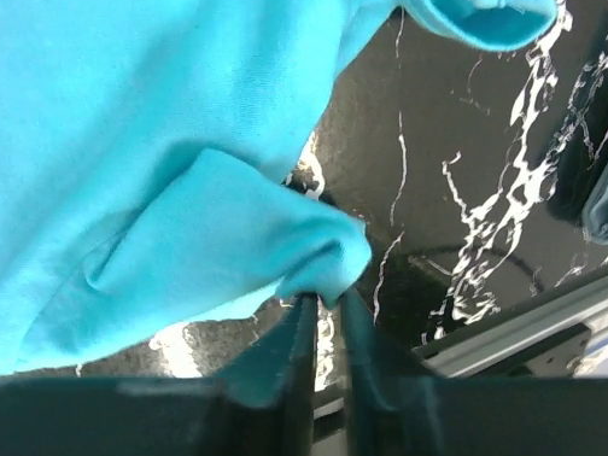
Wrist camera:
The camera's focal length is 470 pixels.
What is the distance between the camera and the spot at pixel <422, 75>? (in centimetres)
Looks like 19 centimetres.

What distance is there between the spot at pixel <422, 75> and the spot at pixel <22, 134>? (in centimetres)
Approximately 14 centimetres.

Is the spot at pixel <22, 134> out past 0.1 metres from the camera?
yes

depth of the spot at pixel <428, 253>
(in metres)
I'd say 0.24 metres.

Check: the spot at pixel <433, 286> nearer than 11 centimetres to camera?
no

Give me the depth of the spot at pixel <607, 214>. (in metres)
Around 0.28 metres.

